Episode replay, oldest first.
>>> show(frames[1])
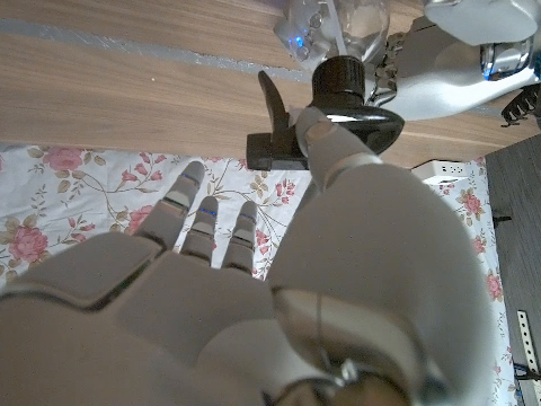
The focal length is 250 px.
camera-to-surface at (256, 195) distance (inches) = 24
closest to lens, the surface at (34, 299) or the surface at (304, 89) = surface at (34, 299)
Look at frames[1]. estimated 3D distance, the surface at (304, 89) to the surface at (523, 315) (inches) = 79
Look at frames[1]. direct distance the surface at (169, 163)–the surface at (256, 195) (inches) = 8
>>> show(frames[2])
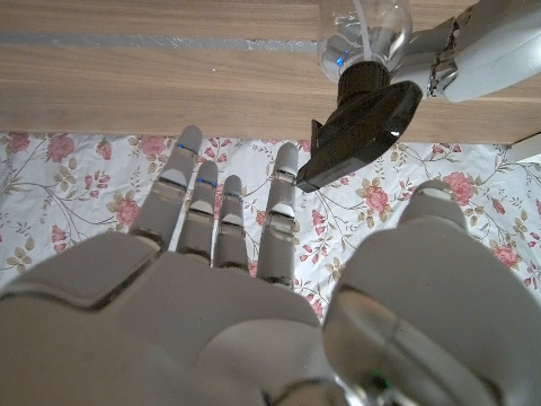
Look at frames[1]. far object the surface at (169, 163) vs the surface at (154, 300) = surface at (169, 163)
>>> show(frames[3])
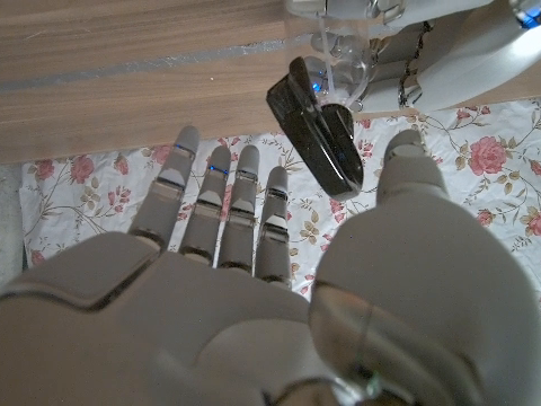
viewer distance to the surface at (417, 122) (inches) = 24
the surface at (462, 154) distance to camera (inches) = 23
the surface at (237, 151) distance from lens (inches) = 23
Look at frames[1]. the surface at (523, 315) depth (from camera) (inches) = 61
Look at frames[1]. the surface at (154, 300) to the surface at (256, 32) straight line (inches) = 12
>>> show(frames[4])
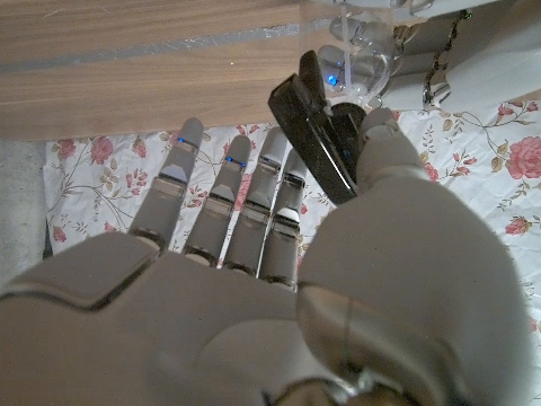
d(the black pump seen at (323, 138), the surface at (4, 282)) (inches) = 32
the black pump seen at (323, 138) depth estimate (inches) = 5
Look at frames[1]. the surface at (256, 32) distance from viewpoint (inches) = 11
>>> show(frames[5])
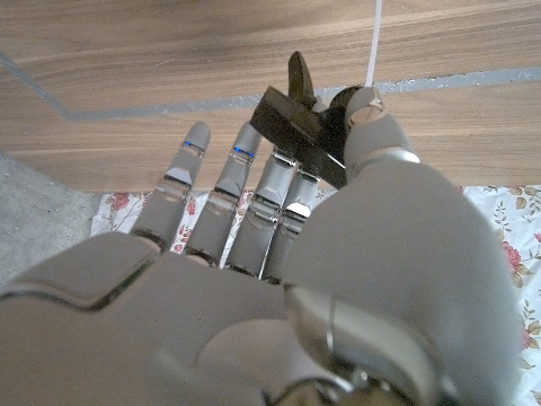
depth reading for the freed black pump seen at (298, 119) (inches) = 5
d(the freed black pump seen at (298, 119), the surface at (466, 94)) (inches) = 12
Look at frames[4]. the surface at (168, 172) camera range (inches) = 5
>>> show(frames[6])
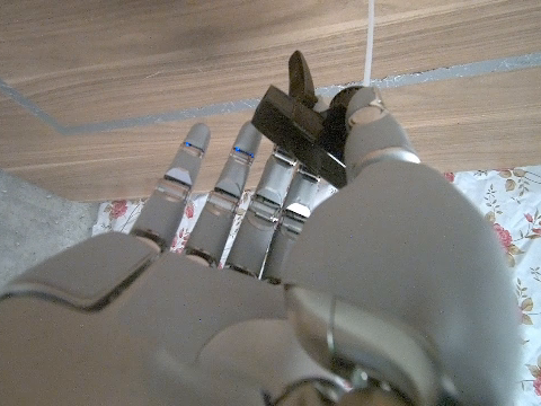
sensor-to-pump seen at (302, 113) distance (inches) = 5
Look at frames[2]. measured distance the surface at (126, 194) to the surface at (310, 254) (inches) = 17
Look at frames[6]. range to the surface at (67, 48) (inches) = 10
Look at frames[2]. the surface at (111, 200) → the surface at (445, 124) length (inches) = 30
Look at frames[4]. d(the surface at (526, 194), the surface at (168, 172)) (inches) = 28
